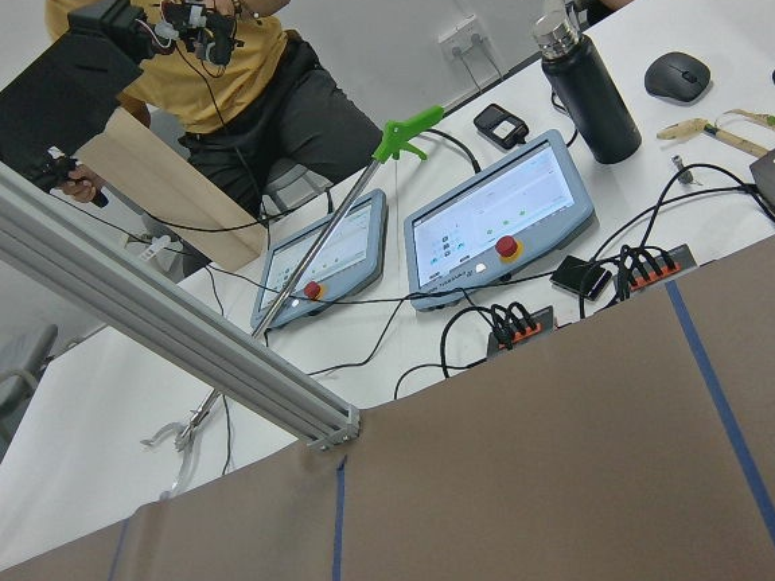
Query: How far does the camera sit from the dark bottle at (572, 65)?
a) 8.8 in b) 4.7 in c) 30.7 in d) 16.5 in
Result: c)
